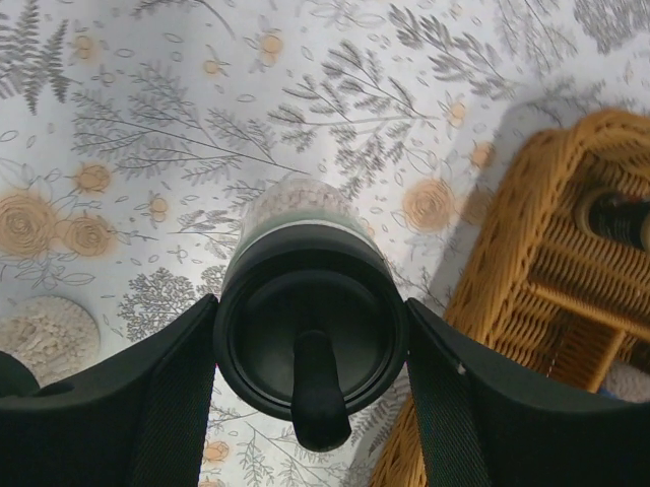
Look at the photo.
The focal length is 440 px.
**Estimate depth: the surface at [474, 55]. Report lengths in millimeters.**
Depth: 311 millimeters.

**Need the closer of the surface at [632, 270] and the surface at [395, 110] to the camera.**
The surface at [395, 110] sits closer.

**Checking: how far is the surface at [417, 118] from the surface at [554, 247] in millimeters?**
About 148 millimeters apart.

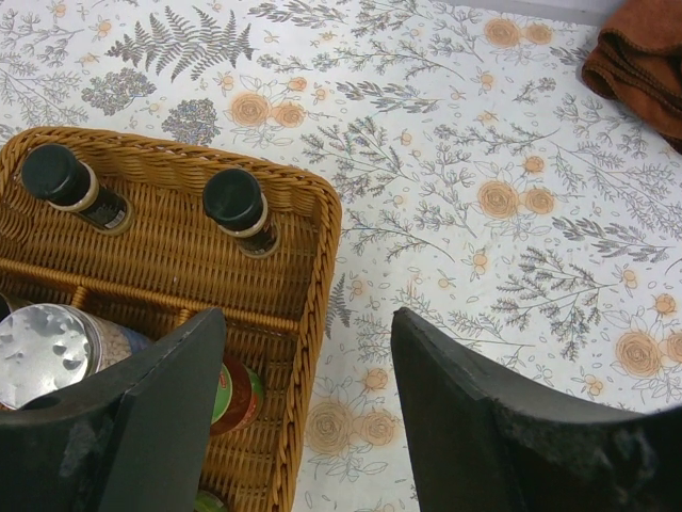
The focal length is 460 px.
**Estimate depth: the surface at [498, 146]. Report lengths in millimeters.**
Depth: 474 millimeters.

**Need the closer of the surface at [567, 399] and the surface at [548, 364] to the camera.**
The surface at [567, 399] sits closer.

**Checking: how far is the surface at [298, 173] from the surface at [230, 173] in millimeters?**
About 78 millimeters apart.

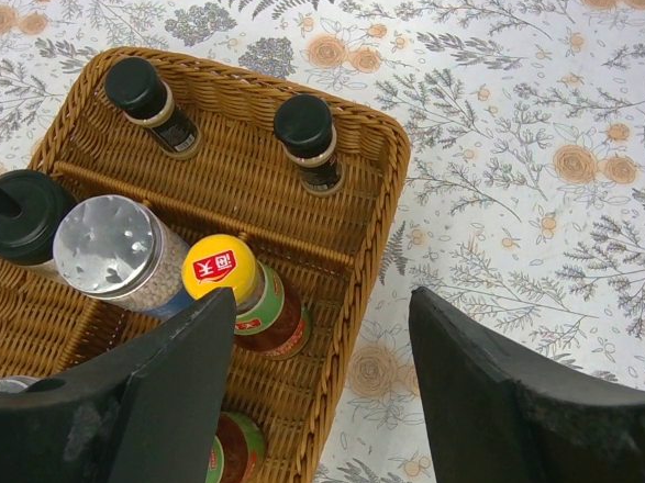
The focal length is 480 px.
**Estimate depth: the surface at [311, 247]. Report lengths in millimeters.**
Depth: 353 millimeters.

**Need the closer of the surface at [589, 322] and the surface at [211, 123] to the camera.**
The surface at [589, 322] sits closer.

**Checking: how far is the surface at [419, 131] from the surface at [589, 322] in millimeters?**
About 222 millimeters apart.

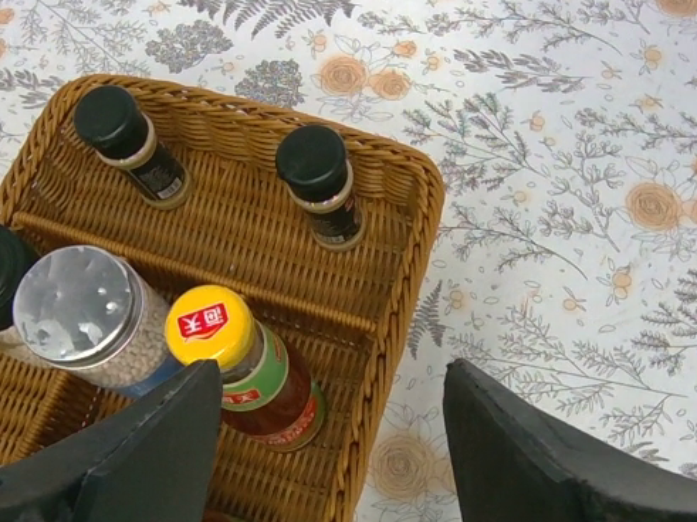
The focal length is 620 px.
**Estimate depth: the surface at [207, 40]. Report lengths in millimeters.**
Depth: 538 millimeters.

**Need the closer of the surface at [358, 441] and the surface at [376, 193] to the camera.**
The surface at [358, 441] sits closer.

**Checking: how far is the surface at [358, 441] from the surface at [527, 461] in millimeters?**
About 270 millimeters apart.

